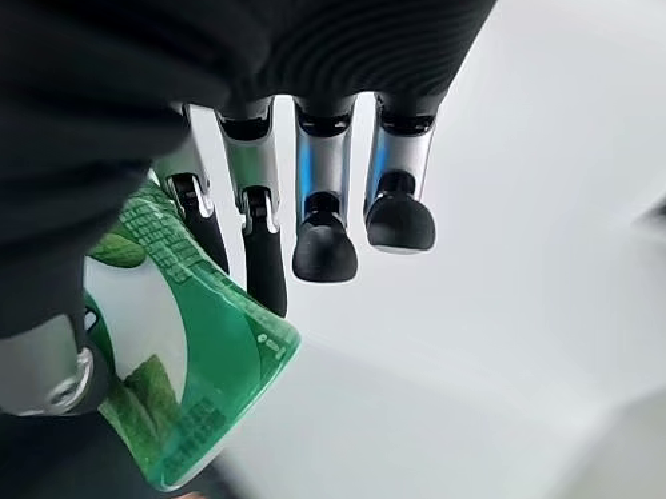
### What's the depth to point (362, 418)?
27.3 inches

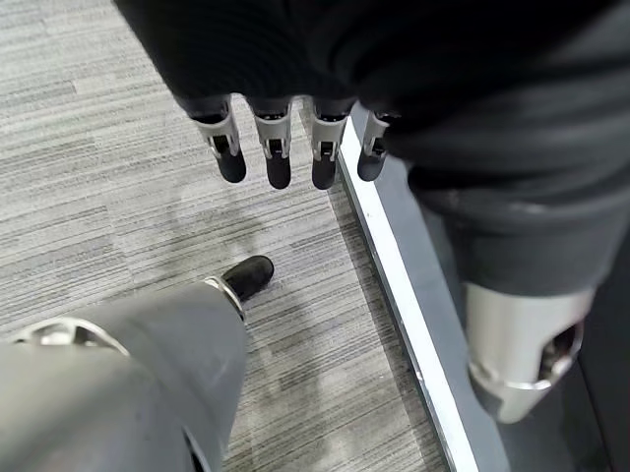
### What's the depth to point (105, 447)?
4.2 inches

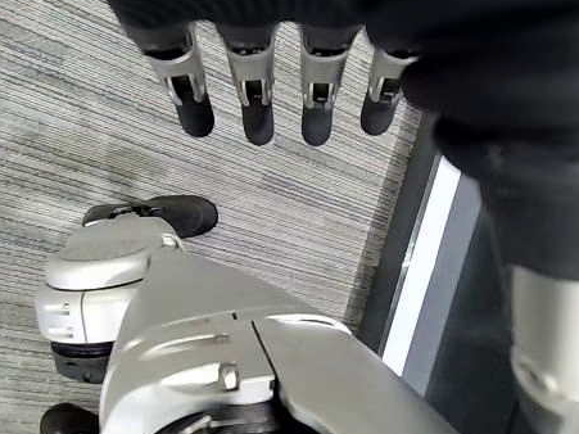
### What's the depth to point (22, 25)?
20.9 inches

